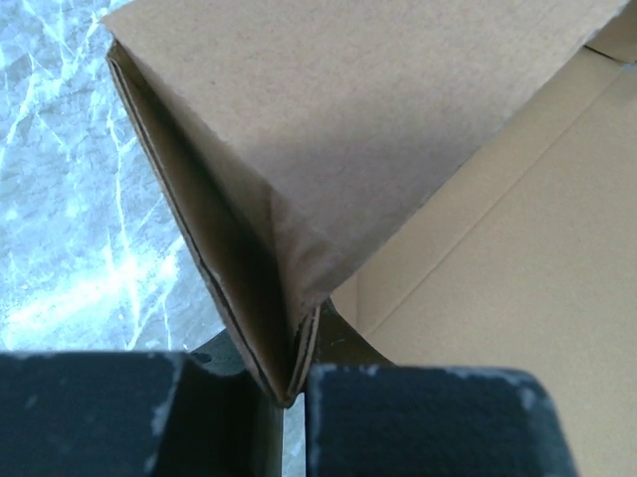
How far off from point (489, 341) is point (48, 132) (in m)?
0.332

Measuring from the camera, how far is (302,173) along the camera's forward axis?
7.6 centimetres

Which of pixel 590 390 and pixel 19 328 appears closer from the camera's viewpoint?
pixel 590 390

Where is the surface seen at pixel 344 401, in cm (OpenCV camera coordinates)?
(0.2, 1.3, 3.2)

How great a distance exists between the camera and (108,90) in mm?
292

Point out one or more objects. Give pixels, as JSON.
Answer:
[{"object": "doubled cardboard wall", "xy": [248, 248]}]

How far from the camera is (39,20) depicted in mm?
284

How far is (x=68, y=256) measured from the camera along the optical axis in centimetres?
27.2

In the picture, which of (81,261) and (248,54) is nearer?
(248,54)

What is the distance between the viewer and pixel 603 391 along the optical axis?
9.01 inches

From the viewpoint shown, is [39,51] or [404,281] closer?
[404,281]

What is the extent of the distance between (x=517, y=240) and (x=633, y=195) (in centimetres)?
9.8

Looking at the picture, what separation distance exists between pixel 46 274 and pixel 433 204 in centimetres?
27.0

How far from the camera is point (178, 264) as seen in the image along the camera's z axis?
29.2 centimetres

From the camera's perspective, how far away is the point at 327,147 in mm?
78

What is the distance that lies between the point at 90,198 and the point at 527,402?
12.26 inches

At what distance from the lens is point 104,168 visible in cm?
28.5

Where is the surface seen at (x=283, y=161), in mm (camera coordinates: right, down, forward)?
(-7, -16, 77)
